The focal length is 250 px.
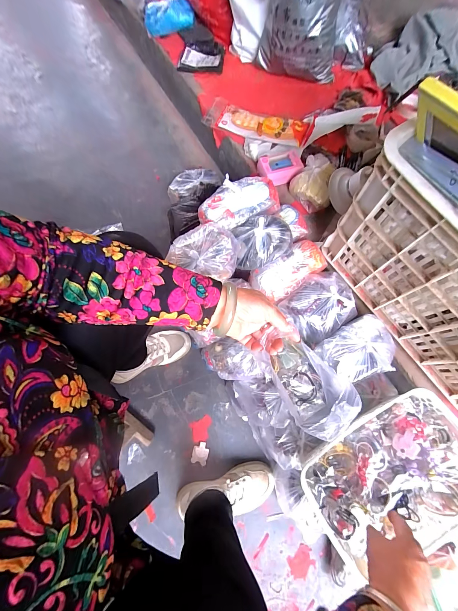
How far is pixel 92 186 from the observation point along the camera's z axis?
0.948m

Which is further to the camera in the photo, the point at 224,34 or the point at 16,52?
the point at 16,52

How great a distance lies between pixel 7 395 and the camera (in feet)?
0.611

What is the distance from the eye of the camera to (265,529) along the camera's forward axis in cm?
62.9

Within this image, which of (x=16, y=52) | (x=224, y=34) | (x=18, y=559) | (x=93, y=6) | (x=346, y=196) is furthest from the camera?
(x=93, y=6)

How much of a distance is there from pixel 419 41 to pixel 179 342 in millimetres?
1204

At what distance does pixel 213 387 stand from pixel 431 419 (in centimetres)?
49.2

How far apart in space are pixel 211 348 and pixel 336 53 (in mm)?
1008

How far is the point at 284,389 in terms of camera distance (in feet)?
1.740

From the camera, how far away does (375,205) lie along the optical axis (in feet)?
1.357

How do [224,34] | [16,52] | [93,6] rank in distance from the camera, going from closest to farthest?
[224,34] < [16,52] < [93,6]

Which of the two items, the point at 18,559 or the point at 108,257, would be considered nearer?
the point at 18,559

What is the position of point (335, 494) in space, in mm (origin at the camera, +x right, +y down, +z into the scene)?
(186, 329, 441)

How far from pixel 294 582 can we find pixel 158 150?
4.712 feet

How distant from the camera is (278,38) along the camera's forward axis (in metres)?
0.728

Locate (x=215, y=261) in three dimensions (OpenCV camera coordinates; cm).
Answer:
(-2.8, -9.3, 53.2)

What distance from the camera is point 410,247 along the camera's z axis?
414 millimetres

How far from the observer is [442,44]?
0.794 metres

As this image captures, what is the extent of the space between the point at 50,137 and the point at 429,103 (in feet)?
4.306

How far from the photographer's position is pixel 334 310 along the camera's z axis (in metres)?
0.553

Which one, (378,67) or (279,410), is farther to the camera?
(378,67)

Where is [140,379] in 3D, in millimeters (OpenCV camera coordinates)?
(-255, 213, 729)

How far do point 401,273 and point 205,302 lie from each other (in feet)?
1.263
